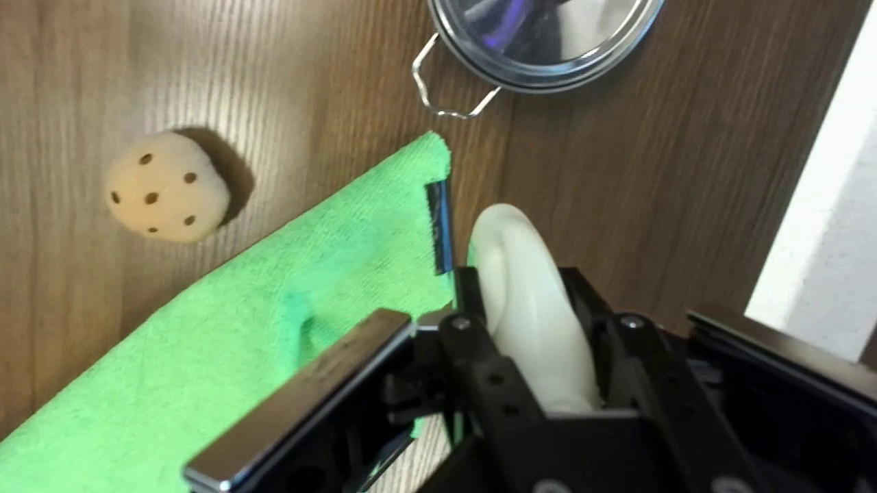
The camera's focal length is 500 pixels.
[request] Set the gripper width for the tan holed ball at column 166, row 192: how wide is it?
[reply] 4.7 cm.
